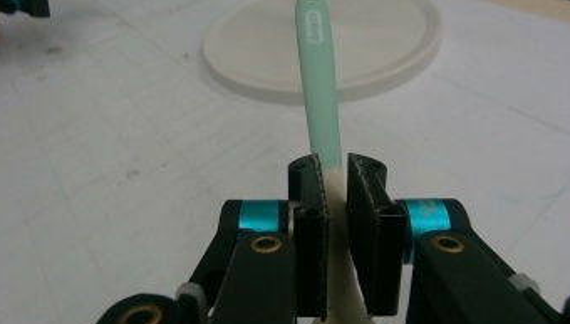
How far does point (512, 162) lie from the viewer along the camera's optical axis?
0.660 ft

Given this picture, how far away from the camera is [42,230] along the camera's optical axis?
21.2 cm

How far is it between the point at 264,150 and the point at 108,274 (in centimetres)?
11.2

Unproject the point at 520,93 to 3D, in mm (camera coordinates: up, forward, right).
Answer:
(46, 241, 159)

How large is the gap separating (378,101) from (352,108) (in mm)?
19

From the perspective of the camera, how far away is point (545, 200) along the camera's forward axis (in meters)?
0.181

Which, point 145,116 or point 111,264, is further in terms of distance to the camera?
point 145,116

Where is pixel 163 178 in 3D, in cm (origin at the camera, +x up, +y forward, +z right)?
(-1.1, 22.9, -7.6)

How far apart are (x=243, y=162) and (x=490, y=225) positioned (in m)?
0.142

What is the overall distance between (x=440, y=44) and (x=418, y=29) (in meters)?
0.022

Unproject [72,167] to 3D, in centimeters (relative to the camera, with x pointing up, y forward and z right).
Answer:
(-0.4, 24.9, -14.3)

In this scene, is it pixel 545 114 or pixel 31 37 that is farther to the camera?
pixel 31 37

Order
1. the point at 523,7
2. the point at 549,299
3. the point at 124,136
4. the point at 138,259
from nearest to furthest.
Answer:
the point at 549,299 < the point at 138,259 < the point at 124,136 < the point at 523,7

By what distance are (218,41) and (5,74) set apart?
0.711 ft

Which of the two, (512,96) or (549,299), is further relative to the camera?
(512,96)

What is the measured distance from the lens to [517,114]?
227 mm

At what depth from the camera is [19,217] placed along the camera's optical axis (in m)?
0.222

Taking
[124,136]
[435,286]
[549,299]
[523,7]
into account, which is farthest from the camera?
[523,7]

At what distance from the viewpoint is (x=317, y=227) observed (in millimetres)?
77

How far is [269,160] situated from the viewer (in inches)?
8.96

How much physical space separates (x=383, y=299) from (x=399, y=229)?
1.7 cm

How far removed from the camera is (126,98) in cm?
30.0

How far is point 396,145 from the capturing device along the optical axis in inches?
8.75
